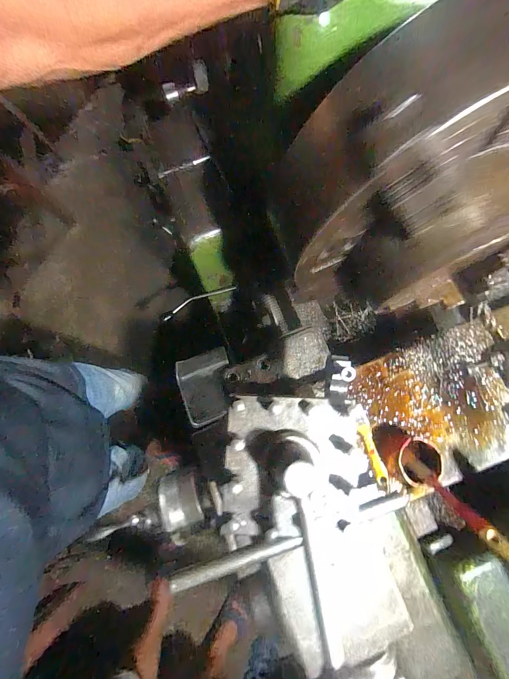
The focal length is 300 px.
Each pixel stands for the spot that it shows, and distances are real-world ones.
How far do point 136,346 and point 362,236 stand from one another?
4.413ft

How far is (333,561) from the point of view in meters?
0.388

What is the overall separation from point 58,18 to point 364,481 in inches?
23.08

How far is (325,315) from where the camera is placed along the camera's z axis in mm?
720

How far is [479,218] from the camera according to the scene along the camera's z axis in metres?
0.295

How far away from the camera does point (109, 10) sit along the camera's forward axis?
0.230m

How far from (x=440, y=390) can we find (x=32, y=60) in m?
0.610

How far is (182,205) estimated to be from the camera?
2.646 ft

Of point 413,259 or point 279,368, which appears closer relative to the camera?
point 413,259

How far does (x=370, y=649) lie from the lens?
35.9 centimetres

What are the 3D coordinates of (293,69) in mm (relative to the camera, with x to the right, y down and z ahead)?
(47, -320, 362)

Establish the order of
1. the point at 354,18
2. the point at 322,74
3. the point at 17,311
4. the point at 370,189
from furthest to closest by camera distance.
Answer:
the point at 17,311 > the point at 322,74 > the point at 354,18 > the point at 370,189

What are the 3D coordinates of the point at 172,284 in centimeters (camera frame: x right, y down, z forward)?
(-41.1, -27.3, 153.1)

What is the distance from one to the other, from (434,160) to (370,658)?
1.786ft

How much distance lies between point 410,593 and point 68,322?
155.5 cm

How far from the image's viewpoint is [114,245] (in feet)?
4.918

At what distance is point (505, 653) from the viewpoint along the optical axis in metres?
0.422

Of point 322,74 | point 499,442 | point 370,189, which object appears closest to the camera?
point 370,189

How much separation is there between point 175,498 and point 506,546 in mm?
420

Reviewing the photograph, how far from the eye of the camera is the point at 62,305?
1.441 metres

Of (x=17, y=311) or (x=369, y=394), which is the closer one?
(x=369, y=394)

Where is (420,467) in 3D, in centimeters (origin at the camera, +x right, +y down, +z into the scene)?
(23.0, 17.8, 41.9)
